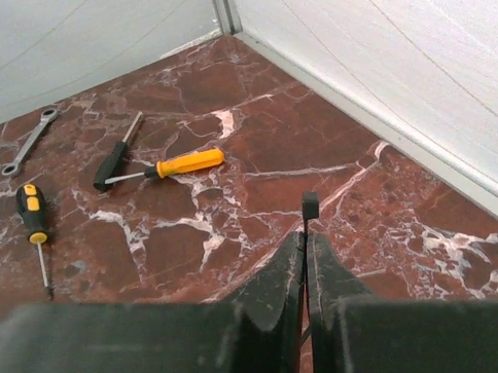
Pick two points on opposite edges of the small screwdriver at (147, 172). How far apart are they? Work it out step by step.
True span ≈ 13.2 cm
Edges: (106, 183), (223, 154)
Apparent span = √((223 − 106)² + (183 − 154)²) = 121 px
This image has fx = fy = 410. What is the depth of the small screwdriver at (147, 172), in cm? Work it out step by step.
Distance from the camera = focal length × true span ÷ apparent span = 410 × 13.2 ÷ 121 = 44.7 cm
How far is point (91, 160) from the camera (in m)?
0.494
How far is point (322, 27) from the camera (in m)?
0.506
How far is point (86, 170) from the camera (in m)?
0.482
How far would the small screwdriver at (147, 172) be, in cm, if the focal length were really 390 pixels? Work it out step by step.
Distance from the camera = focal length × true span ÷ apparent span = 390 × 13.2 ÷ 121 = 42.5 cm
